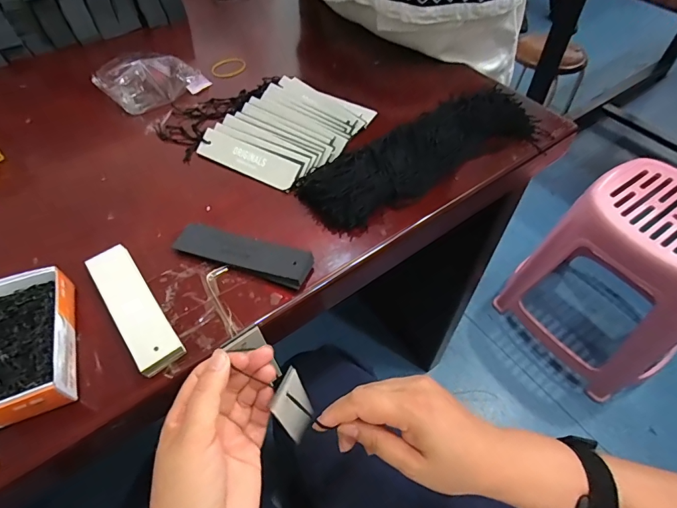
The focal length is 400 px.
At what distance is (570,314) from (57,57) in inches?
51.42

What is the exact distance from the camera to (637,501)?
278 millimetres

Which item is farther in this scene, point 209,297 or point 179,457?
point 209,297

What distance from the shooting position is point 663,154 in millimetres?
1589

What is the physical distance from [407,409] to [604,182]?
0.829 m

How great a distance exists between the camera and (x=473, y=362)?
3.484 ft

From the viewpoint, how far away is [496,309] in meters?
1.144

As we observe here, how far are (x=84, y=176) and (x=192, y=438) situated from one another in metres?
0.341

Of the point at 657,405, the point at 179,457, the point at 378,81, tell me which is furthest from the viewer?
the point at 657,405

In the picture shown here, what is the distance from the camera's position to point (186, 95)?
0.536 m

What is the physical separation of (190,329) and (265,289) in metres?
0.070

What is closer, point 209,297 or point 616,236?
point 209,297

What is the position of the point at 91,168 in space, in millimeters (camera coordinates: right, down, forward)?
(-275, -96, 448)

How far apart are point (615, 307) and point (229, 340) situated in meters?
1.217

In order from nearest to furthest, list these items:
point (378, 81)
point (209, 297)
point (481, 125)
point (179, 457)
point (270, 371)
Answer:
point (179, 457) → point (270, 371) → point (209, 297) → point (481, 125) → point (378, 81)

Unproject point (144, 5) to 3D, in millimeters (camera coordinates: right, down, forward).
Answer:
(-304, -389, 630)

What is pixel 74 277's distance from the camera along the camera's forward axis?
1.139 feet

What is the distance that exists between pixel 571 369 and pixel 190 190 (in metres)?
1.050

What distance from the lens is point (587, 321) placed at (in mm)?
1130

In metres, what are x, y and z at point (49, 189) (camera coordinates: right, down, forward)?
(-0.309, -0.069, 0.431)

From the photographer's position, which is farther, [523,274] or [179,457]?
[523,274]

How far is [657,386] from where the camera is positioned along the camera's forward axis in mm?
959

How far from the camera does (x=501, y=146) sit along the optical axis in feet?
1.542
